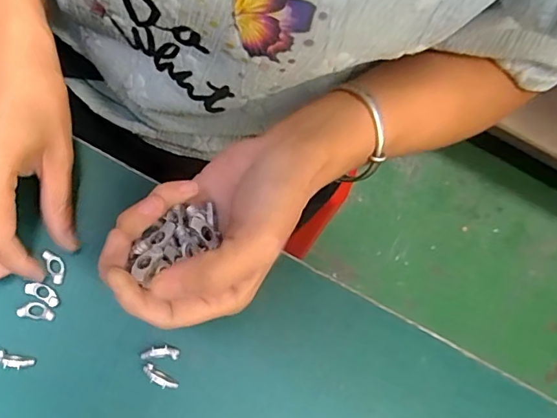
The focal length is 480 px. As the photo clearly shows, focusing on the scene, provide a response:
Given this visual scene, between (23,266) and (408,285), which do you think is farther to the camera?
(408,285)

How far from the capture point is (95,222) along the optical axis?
0.279 m

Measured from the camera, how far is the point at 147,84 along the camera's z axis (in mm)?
323

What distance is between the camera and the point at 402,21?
246mm

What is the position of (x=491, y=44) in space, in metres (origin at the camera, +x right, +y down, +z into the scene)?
(0.118, -0.094, 0.310)

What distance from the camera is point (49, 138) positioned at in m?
0.241

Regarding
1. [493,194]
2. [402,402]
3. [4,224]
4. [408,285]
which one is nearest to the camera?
[4,224]

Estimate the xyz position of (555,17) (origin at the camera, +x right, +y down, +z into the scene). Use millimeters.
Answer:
(123, -87, 253)

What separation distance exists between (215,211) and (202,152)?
0.170m

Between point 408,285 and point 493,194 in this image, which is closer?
point 408,285

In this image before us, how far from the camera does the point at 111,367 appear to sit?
0.260 meters

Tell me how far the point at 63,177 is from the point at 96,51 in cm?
12.2

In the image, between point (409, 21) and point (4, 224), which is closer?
point (4, 224)

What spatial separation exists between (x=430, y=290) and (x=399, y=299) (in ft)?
0.227

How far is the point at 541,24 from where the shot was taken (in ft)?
0.852

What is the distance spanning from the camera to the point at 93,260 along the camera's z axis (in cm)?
27.2

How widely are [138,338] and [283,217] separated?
11.8 cm

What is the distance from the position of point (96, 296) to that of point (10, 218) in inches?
2.73

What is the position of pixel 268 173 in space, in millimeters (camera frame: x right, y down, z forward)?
(-7, -17, 236)

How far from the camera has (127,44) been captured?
0.309 m

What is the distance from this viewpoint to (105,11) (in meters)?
0.270

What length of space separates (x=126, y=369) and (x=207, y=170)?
122 millimetres

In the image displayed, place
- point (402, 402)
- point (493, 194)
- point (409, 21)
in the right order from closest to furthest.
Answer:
point (409, 21), point (402, 402), point (493, 194)
